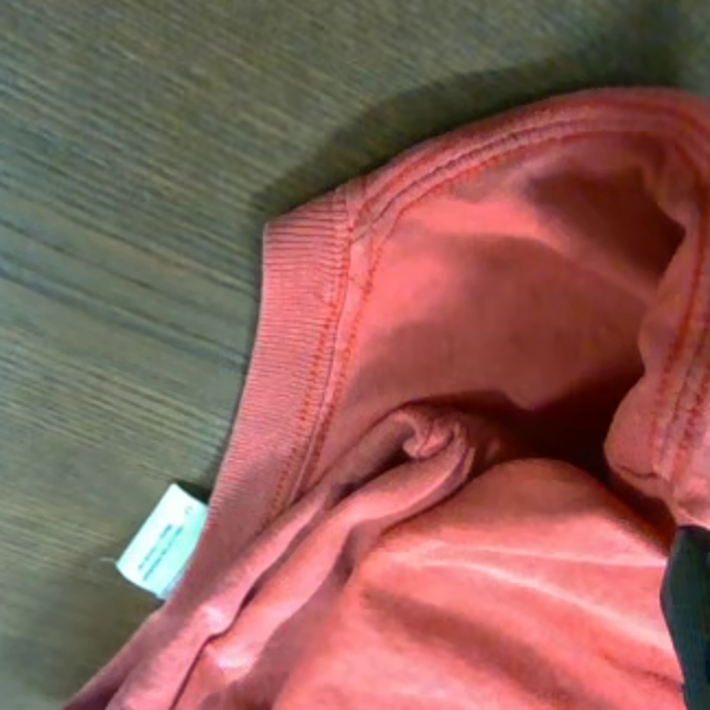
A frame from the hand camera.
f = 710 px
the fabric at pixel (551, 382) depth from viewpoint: 6.3 in
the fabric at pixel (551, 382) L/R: right
